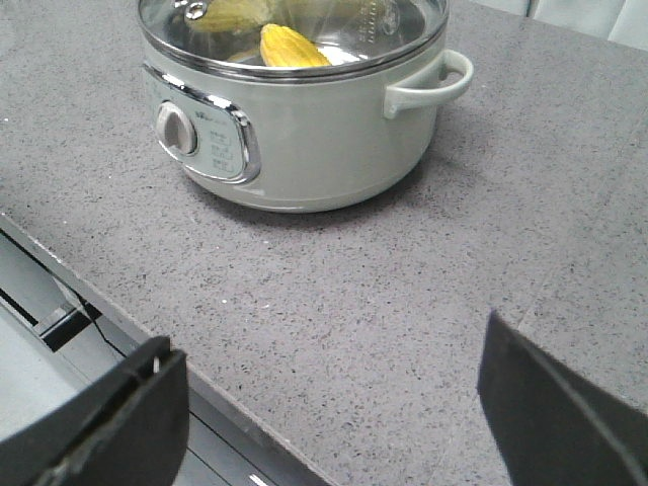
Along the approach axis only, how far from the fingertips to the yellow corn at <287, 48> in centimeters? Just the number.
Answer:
36.4
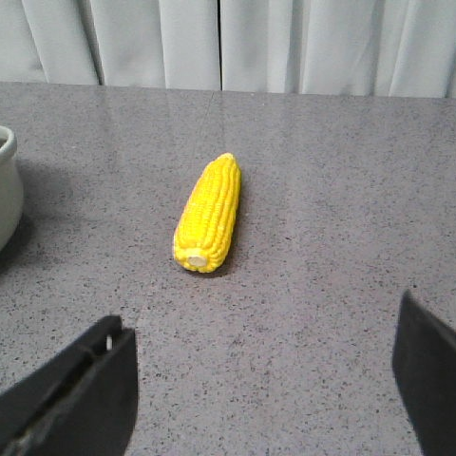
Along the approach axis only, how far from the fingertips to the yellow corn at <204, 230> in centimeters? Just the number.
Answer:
27.9
